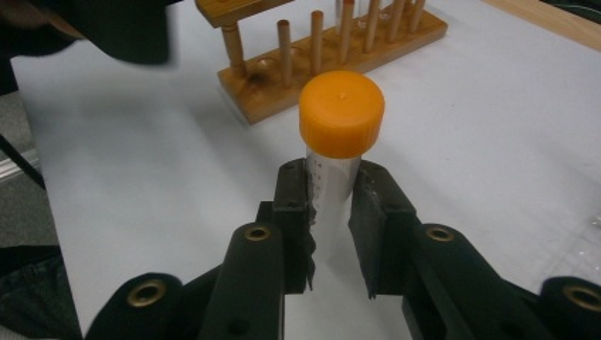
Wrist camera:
how much behind the tube at (333, 176) is the spot at (413, 129)
[a] 17.5cm
[b] 8.8cm
[c] 34.5cm
Answer:
a
Find the real distance, not the image one, between the tube at (333, 176) and the spot at (425, 19).
[a] 21.6cm
[b] 32.0cm
[c] 69.7cm
[d] 47.2cm
Answer:
b
Would the spot at (155, 122) be farther from the viewpoint than the spot at (399, 289)?
[a] No
[b] Yes
Answer:
b
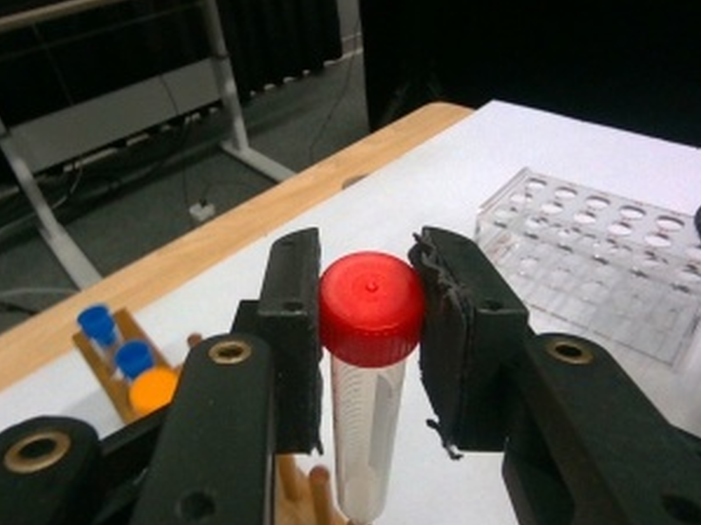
Find the real distance, not the image one, between the bright red cap at (369, 305) and the spot at (552, 57).
[a] 128.3cm
[b] 392.2cm
[c] 224.3cm
[d] 685.9cm
Answer:
a
Would the orange cap at (153, 387) be farther from the viewpoint than the plastic rack at (610, 251)?
[a] No
[b] Yes
Answer:
a
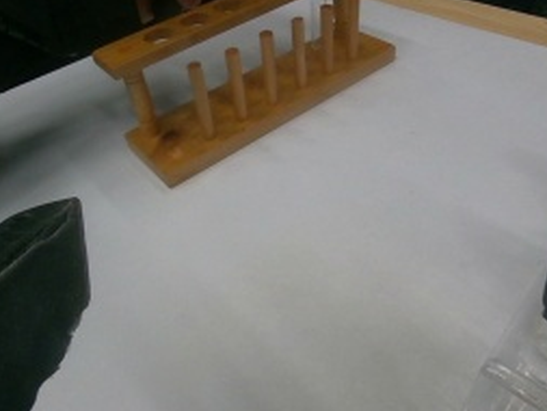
Find the real distance, not the image one, between the spot at (290, 55) and the spot at (446, 24).
[a] 11.6cm
[b] 17.0cm
Answer:
b
Would the spot at (446, 24) be farther from the viewpoint than the spot at (3, 169)?
[a] No
[b] Yes
Answer:
b
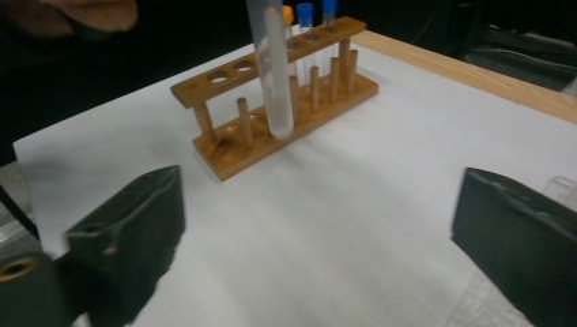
Find the real distance, not the image one, between the rack at (313, 117) and the spot at (489, 265).
[a] 28.4cm
[b] 15.3cm
Answer:
a
Would the rack at (313, 117) be farther from the viewpoint than the spot at (489, 265)?
[a] No
[b] Yes
Answer:
b
